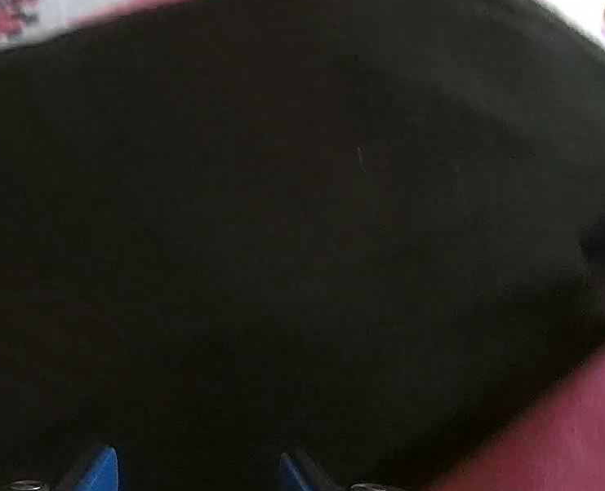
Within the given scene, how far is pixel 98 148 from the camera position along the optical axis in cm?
24.7

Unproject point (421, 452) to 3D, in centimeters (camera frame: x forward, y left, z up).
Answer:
(17.3, -3.7, -6.1)

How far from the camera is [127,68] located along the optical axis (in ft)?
0.956

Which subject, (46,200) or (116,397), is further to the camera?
(46,200)

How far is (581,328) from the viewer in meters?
0.211

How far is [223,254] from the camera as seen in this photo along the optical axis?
214 millimetres

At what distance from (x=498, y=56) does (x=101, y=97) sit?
225 millimetres

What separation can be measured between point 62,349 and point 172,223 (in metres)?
0.065

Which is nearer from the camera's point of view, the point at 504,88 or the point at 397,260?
the point at 397,260

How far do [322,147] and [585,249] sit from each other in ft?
0.397

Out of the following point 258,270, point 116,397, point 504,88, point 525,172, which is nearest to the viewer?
point 116,397

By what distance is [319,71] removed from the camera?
302 millimetres

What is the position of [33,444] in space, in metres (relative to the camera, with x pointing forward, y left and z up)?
(0.156, 0.077, -0.057)

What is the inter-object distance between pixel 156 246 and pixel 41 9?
0.226 metres

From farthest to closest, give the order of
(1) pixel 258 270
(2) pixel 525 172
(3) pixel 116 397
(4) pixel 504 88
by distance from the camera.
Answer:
(4) pixel 504 88
(2) pixel 525 172
(1) pixel 258 270
(3) pixel 116 397

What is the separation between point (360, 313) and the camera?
0.204m

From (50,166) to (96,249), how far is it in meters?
0.054

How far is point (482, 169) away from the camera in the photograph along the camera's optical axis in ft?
0.863

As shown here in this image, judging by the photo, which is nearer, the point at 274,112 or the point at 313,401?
the point at 313,401

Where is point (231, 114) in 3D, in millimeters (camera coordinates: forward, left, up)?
(271, 31, 60)

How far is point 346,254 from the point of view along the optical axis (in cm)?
22.1

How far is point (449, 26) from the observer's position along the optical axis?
0.354m

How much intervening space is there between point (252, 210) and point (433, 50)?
0.169 m
